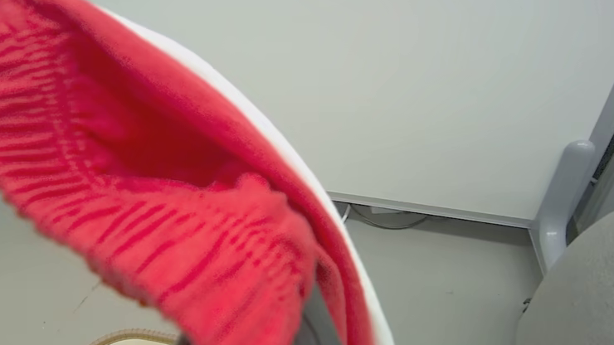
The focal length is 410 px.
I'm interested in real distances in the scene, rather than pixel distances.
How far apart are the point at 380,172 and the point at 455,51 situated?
237mm

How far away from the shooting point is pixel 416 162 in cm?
72.4

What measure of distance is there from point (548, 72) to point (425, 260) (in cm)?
36.1

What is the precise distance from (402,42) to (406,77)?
53 mm

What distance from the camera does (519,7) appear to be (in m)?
0.56

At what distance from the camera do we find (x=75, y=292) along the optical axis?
683 mm

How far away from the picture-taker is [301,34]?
644mm

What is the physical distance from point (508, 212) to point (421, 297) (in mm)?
216

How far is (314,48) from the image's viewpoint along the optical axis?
2.141 feet

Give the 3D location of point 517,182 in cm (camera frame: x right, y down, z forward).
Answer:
(34.3, 1.7, 70.3)

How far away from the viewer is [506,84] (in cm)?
62.1

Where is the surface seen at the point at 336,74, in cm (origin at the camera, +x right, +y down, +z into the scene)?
(4.4, -15.5, 66.8)

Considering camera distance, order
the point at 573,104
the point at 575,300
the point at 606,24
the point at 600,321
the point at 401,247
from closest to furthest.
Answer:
1. the point at 600,321
2. the point at 575,300
3. the point at 606,24
4. the point at 573,104
5. the point at 401,247

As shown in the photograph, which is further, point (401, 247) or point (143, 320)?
point (401, 247)

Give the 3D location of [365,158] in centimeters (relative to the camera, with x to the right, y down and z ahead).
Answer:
(10.1, -2.3, 74.3)

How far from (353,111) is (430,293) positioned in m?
0.34

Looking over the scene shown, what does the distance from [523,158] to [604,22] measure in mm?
212

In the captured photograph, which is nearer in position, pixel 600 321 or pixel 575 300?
pixel 600 321

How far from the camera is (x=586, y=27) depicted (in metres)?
0.56

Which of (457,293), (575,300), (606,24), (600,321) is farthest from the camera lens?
(457,293)

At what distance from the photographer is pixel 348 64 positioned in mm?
655

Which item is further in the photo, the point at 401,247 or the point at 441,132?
the point at 401,247

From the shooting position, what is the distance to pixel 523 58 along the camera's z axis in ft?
1.96
